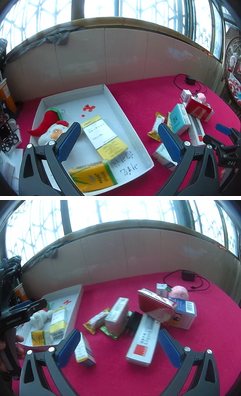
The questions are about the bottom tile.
Operator: Tell me how far into the scene the red box at (156, 307) sits, measured from the camera. [meters]
Robot: 0.169 m
Operator: Determine the distance from the red box at (156, 307) to the long white box at (143, 341). [meters]
Robot: 0.071 m
Operator: Find the depth of the blue box at (183, 314). [meters]
Robot: 0.164 m
